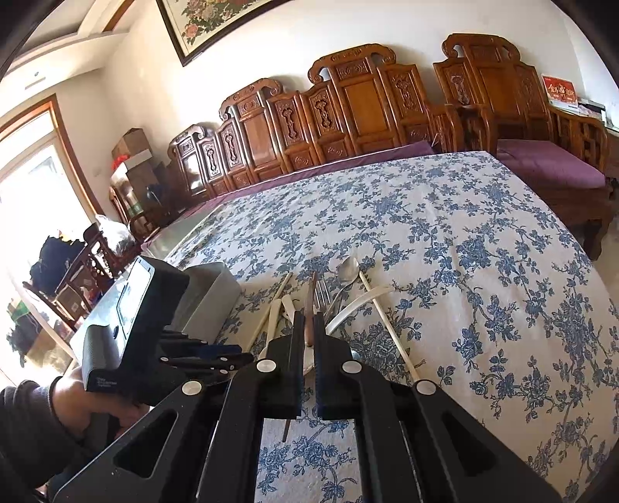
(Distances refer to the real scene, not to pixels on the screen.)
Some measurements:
(1) What's the spatial distance between the spot at pixel (373,75) and the spot at pixel (240,69)?
Solution: ~882 mm
(2) distance camera the spot at pixel (369,133)
Solution: ~1147 mm
(3) How far back from the lens is the spot at pixel (377,446)?
Solution: ~41 mm
(4) How much farther into the scene does the spot at pixel (111,206) lie than the spot at pixel (240,69)?
Solution: ~511 mm
(5) What's the depth to the spot at pixel (333,297)?
Solution: ~296 mm
(6) Please give distance of the spot at pixel (377,446) from the spot at pixel (369,133).
Solution: ~1371 mm
